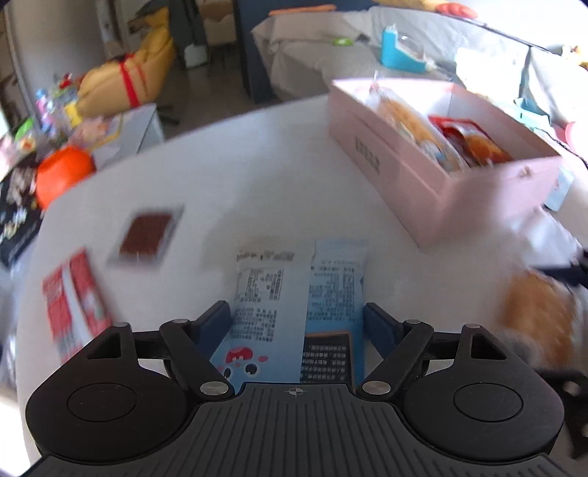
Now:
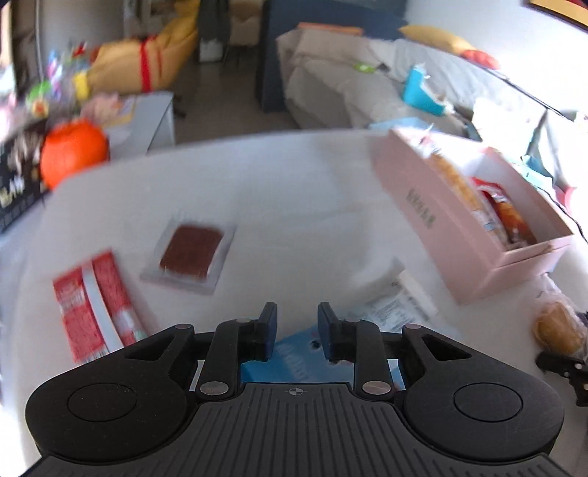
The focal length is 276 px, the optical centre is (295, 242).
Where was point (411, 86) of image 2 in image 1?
[387, 48]
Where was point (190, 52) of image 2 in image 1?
[171, 61]
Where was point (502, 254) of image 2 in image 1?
[450, 180]
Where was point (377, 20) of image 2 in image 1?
out of view
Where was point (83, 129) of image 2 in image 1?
[69, 154]
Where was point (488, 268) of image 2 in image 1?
[436, 199]
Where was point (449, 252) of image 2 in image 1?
[400, 193]
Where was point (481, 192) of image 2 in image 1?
[445, 128]
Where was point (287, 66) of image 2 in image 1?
[267, 55]
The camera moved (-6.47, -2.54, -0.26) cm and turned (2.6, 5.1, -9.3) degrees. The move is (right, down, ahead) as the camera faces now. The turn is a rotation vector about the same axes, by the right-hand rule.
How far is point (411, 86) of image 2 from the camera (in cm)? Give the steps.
In image 1: (387, 48)
Lens distortion: too large to triangulate
Depth: about 81.5 cm
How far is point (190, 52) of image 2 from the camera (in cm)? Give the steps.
In image 1: (171, 61)
Lens distortion: too large to triangulate
Depth: about 134.8 cm
